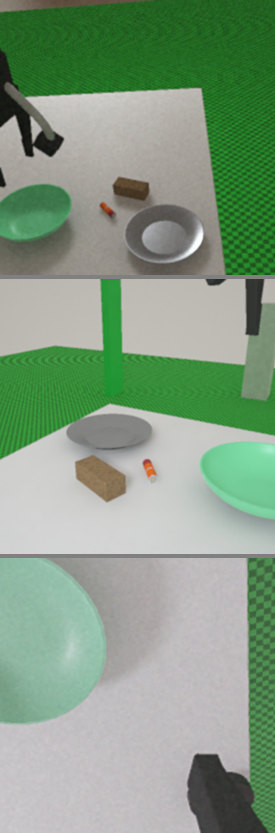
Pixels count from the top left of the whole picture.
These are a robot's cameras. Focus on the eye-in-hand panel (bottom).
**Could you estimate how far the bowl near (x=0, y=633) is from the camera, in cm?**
About 29.2 cm

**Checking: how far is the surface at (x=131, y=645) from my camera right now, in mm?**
About 322 mm

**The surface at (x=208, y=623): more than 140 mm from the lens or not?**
Yes

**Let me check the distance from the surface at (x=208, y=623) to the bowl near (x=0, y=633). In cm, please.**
About 20.2 cm

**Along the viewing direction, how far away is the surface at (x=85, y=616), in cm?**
About 27.3 cm

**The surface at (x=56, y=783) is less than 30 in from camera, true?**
Yes

